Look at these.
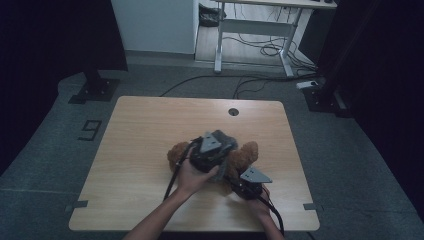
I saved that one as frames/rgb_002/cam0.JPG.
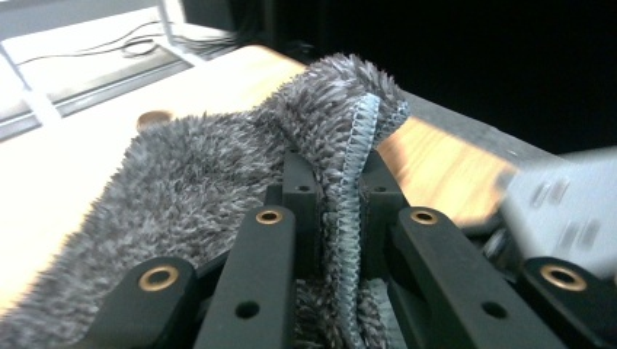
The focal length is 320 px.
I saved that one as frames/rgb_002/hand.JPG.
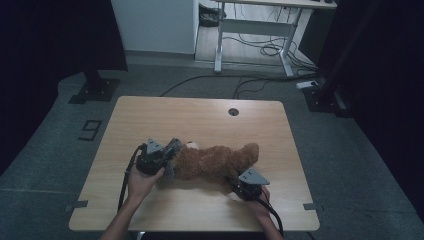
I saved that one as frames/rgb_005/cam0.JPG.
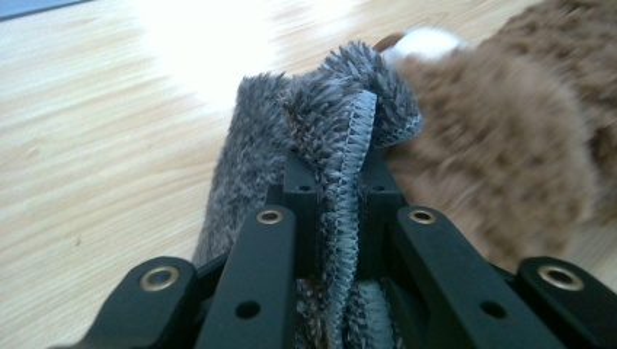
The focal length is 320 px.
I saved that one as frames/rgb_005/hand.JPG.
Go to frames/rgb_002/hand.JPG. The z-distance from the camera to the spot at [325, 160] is 9.6 cm.
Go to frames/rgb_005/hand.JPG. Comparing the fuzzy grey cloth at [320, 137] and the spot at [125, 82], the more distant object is the spot at [125, 82].
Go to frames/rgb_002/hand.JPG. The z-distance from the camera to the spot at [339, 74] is 11.1 cm.
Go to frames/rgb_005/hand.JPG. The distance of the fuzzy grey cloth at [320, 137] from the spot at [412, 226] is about 4.0 cm.
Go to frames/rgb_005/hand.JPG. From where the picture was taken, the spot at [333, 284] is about 8.6 cm away.
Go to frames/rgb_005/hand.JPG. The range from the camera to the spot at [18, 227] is 20.0 cm.
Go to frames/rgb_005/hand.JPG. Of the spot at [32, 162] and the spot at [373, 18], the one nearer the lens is the spot at [32, 162].
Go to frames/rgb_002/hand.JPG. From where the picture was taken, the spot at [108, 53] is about 185.9 cm away.
